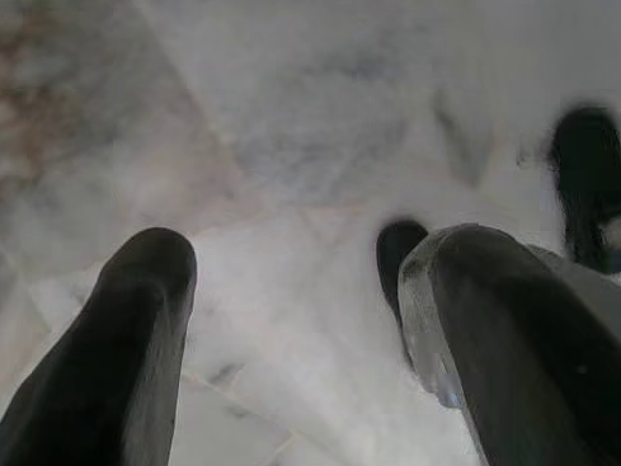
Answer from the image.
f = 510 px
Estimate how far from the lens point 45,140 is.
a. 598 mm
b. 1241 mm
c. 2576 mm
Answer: a
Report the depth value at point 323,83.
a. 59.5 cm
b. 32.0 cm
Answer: a
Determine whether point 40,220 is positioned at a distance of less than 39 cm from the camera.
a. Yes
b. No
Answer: b
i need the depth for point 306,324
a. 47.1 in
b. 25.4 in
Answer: b
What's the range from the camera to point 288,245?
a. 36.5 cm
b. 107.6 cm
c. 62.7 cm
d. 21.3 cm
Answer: c
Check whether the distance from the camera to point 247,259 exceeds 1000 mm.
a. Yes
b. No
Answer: b
